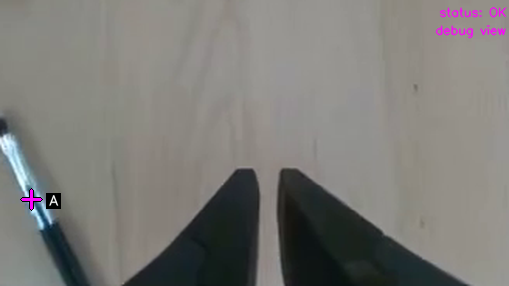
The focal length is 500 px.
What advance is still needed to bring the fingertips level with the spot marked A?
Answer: 4.4 centimetres
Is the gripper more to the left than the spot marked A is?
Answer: no
